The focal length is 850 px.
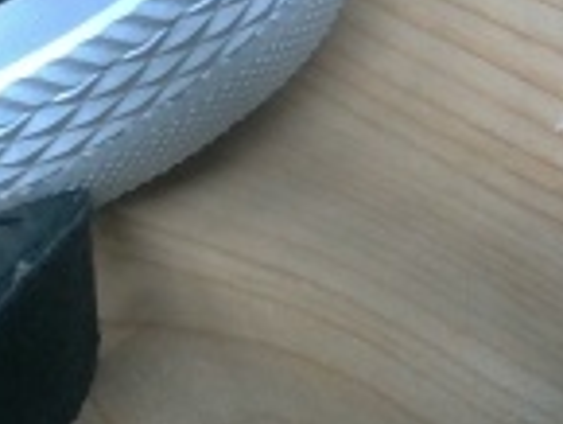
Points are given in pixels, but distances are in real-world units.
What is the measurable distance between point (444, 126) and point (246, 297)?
3.9 centimetres

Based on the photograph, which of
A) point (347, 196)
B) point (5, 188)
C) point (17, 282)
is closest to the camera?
point (17, 282)

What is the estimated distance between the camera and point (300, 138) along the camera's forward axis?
0.122 meters

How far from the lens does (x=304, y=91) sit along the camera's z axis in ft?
0.414

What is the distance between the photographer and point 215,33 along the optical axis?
0.092m

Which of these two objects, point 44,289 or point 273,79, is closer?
point 44,289

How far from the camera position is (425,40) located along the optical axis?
5.11 inches

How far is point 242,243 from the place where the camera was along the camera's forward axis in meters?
0.115

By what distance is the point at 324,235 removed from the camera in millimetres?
115

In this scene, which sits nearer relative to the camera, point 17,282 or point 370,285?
point 17,282

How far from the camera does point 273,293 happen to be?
4.39 inches

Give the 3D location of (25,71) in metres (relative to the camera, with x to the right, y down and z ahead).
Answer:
(-0.026, -0.014, 0.086)

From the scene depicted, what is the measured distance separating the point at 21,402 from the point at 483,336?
6.0cm

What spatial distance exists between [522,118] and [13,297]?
3.17 inches

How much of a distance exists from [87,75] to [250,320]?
1.54 inches

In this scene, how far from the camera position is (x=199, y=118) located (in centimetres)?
10.1

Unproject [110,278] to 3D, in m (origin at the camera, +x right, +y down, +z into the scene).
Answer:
(-0.023, 0.009, 0.113)

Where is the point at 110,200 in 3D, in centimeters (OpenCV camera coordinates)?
(-2.4, -0.2, 11.8)

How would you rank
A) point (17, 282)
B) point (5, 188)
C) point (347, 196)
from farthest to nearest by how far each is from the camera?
point (347, 196) > point (5, 188) > point (17, 282)

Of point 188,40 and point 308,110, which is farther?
point 308,110

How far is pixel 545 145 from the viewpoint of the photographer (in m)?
0.121
